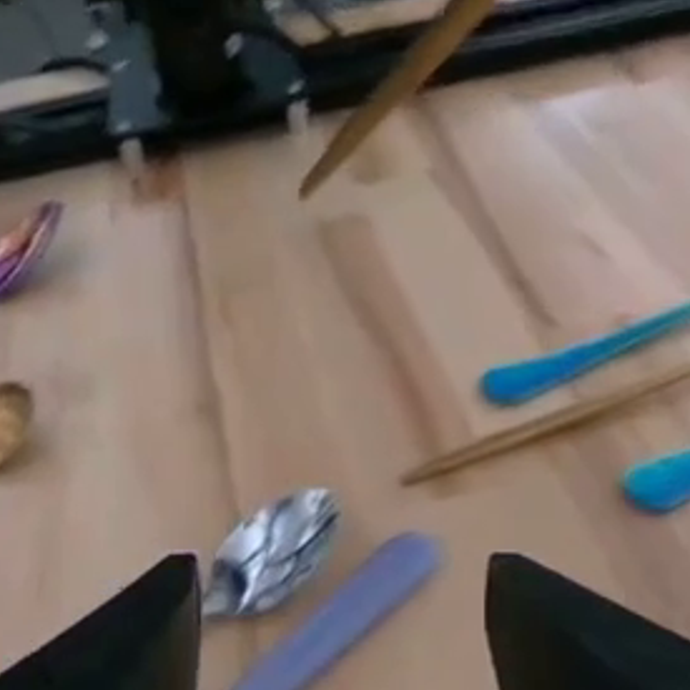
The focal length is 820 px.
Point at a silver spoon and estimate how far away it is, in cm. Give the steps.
Location: (272, 545)
Opposite edges: (239, 523), (299, 583)
Apparent span = √((299 − 239)² + (583 − 523)²) = 85 px
Actual span ≈ 2.8 cm
Distance = focal length × actual span ÷ apparent span = 820 × 2.8 ÷ 85 = 27.0 cm
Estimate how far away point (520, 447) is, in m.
0.30
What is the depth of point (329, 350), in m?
0.36
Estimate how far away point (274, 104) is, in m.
0.51
